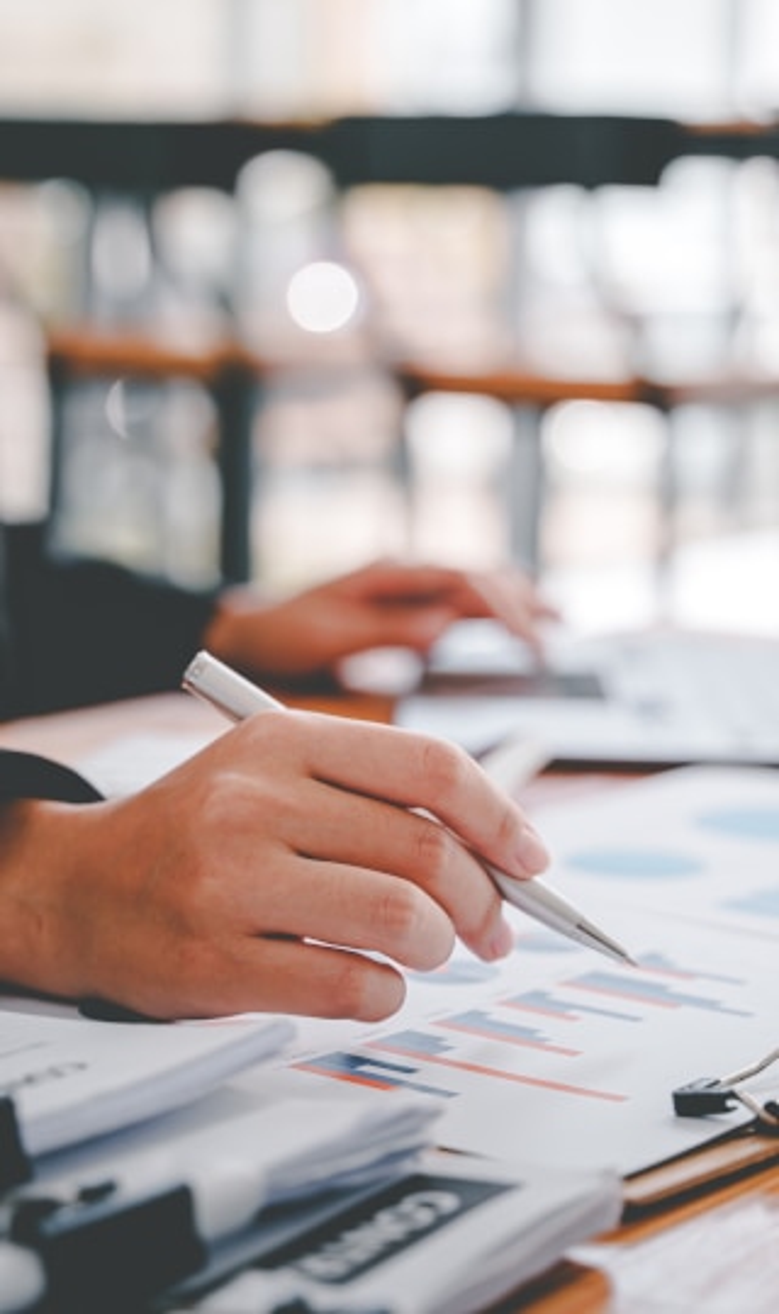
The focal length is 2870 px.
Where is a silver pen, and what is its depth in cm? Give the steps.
Position in the image: (510, 886)
Edge pixels: (188, 667), (631, 964)
Size in pixels = √((631 - 188)² + (964 - 667)²) = 533 px
Actual size ≈ 13.3 cm
Depth = focal length × actual size / size in pixels = 2870 × 13.3 / 533 = 71.6 cm
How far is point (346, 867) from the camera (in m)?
0.656
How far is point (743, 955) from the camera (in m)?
0.747
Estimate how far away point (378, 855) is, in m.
0.660
